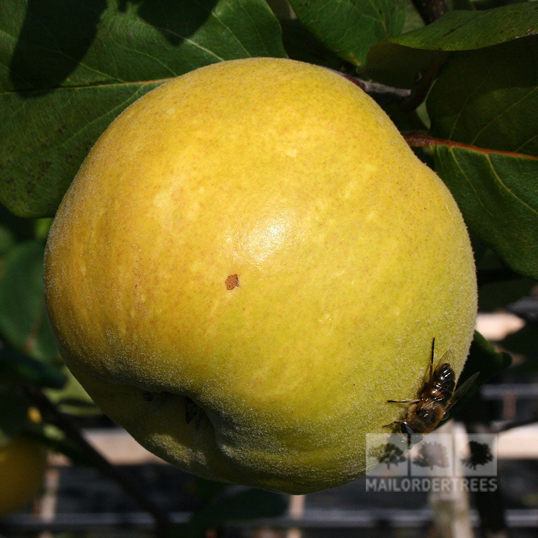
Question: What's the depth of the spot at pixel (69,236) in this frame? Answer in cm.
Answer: I'd estimate 15.6 centimeters.

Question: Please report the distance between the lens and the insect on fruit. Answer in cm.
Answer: Its depth is about 15.7 centimeters.

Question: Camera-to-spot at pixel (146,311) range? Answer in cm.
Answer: Roughly 14.7 centimeters.

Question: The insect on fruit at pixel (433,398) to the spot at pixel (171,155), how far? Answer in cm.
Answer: Somewhere around 5.9 centimeters.

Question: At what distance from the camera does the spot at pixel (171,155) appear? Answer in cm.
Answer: It's 15.1 centimeters away.

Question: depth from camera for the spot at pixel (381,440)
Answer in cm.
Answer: 15.9 centimeters from the camera.

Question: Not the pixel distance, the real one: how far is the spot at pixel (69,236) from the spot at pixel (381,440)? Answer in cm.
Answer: Approximately 6.3 centimeters.

